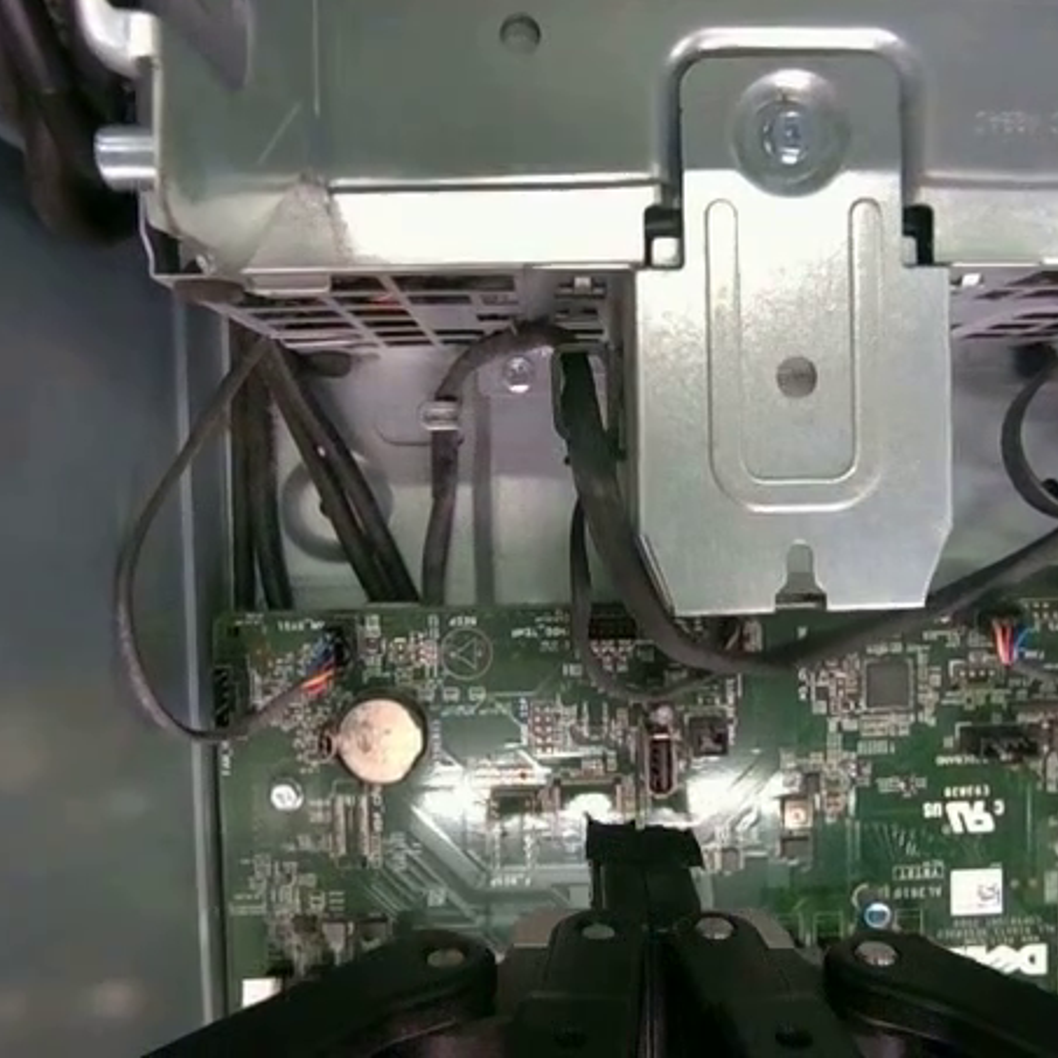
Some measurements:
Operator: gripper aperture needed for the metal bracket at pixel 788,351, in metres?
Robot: I'd put it at 0.048 metres.
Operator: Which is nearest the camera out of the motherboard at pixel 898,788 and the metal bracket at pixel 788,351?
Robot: Pretty sure it's the metal bracket.
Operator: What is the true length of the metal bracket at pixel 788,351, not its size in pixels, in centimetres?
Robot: It's 8.3 centimetres long.
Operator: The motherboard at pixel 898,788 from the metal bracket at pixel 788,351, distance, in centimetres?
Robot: Straight line: 13.7 centimetres.
